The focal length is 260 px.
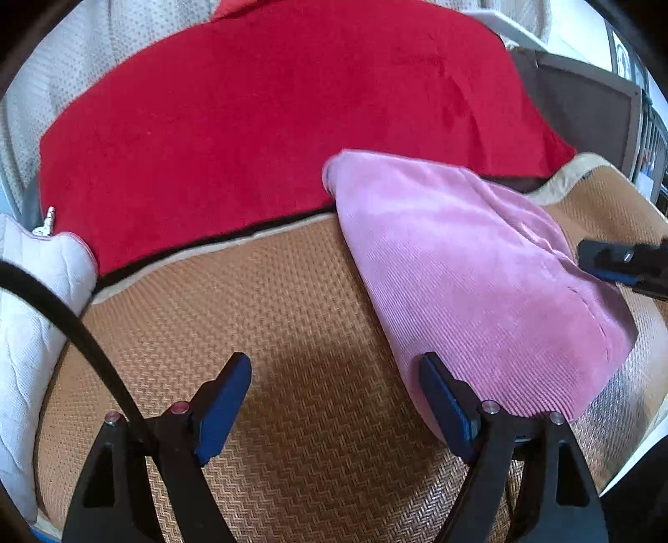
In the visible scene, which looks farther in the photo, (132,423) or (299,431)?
(299,431)

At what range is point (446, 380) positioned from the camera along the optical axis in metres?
0.085

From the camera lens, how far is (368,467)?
0.426 ft

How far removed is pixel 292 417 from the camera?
0.160 m

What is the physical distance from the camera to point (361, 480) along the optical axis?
12.4cm

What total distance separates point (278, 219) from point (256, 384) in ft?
0.882

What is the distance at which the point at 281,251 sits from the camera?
29.5 centimetres

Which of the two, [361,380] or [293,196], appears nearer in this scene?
[361,380]

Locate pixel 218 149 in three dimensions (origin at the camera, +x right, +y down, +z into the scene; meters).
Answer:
(-0.191, -0.227, 0.352)

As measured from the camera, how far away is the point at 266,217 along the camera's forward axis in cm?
37.9

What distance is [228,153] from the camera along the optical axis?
1.164ft

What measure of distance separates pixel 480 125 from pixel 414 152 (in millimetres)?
171

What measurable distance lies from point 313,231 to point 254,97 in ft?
0.937

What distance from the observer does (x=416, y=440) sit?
0.137 meters

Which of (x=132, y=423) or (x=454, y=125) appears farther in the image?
(x=454, y=125)

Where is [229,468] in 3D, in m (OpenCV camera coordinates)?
(-0.072, 0.127, 0.134)

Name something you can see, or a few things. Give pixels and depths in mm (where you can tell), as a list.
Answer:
- woven tan mat (259, 318): 229 mm
- red blanket (272, 112): 350 mm
- cable (74, 329)
- folded pink corduroy garment (467, 266)

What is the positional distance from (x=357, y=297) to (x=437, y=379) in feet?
0.468
